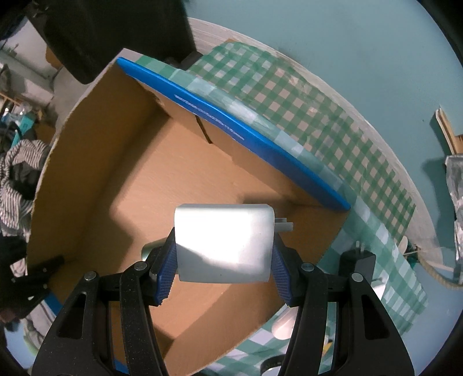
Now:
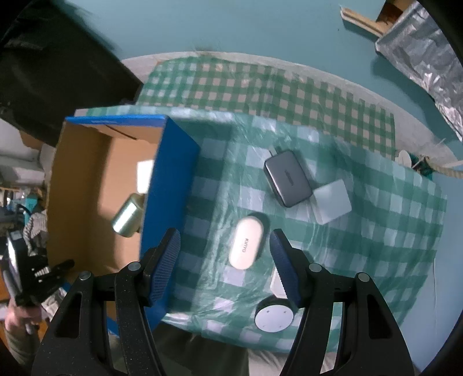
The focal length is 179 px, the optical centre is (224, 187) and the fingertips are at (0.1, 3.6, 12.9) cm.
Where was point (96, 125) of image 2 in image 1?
[162, 95]
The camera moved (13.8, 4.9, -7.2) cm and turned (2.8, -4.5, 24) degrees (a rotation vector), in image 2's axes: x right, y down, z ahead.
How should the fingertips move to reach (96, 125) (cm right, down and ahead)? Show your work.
In image 1: (162, 95)
Lens distortion: too large to triangulate
Depth ≈ 21.0 cm
Right of the camera ≈ -19.8 cm
Down from the camera ≈ -9.5 cm
Offset = (right, down, depth) - fingertips = (-19.8, -9.5, 21.0) - (0.1, 3.6, 12.9) = (-19.9, -13.1, 8.1) cm
Between the fingers? no
